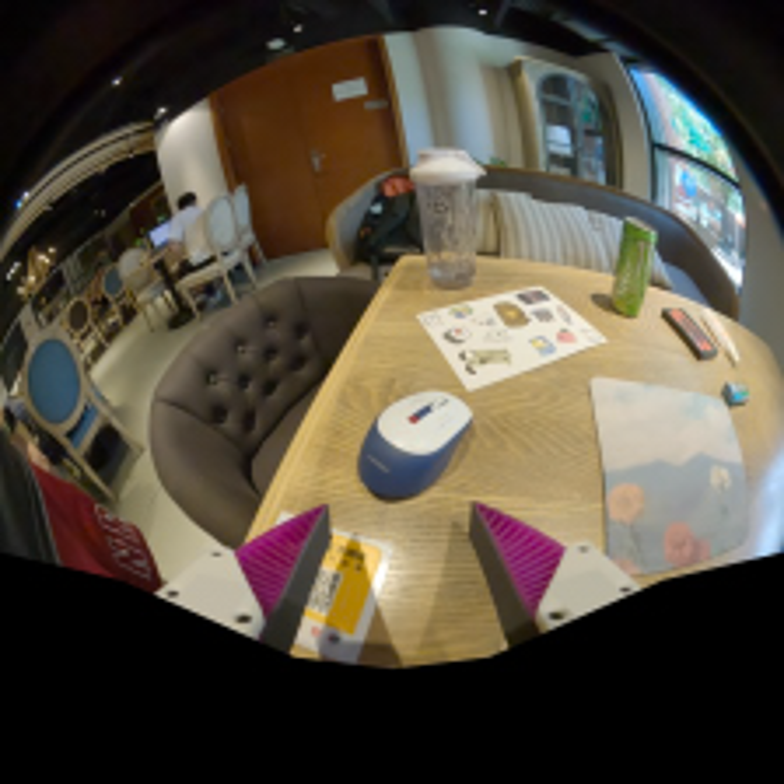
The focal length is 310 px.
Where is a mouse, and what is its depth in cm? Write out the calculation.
Position in the image: (411, 442)
Endpoints: (377, 424), (447, 463)
Size in the image = √((447 - 377)² + (463 - 424)²) = 80 px
Real size ≈ 6.4 cm
Depth = focal length × real size / size in the image = 310 × 6.4 / 80 = 24.8 cm
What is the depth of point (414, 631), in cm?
15.9
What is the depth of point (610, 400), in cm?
26.2
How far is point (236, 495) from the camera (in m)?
0.400
